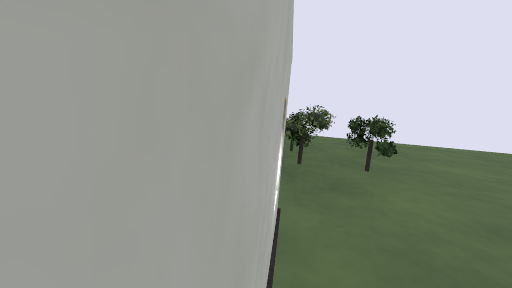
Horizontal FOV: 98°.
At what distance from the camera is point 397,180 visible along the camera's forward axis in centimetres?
1861.6

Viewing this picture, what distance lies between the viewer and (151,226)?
5.33 inches

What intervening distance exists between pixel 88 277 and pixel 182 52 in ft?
0.433

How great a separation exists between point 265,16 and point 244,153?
0.308 meters

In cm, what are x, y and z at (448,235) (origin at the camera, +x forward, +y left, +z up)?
(977.1, -835.9, -397.3)

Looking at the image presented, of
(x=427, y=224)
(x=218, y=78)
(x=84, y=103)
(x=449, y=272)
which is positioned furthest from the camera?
(x=427, y=224)

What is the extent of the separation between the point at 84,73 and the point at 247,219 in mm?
489

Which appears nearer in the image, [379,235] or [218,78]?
[218,78]

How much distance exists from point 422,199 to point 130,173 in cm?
1807.7

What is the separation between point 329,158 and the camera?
26.348 m

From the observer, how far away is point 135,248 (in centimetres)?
12.2

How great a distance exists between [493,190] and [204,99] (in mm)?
26205

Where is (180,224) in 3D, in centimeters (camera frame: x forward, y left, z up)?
(17.5, 5.9, -6.2)

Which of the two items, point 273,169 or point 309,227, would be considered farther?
point 309,227

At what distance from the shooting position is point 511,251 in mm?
8869

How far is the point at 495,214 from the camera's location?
12718 millimetres

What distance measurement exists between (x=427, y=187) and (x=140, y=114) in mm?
21848

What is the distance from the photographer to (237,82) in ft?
1.002

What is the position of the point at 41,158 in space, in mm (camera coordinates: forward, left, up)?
(71, 68, -5)

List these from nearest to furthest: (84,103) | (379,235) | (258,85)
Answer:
(84,103), (258,85), (379,235)

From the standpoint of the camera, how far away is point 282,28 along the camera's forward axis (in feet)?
3.290

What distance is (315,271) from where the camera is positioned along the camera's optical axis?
6.800m

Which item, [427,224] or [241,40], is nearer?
[241,40]
